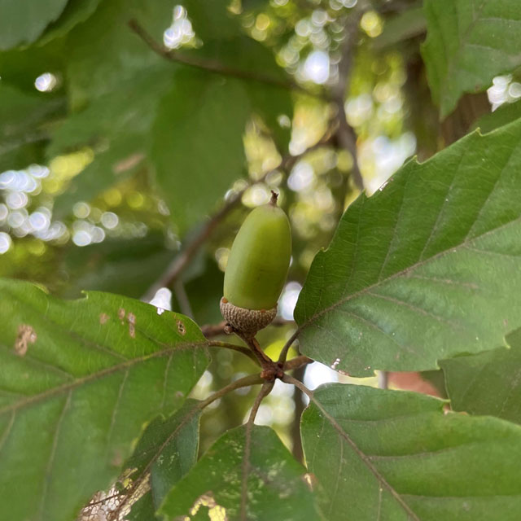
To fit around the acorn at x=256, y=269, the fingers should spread 0.4 inches.
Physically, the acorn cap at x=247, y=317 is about 0.4 inches in length.
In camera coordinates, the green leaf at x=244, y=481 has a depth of 5.6 inches.
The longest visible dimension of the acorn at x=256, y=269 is 1.1 inches.
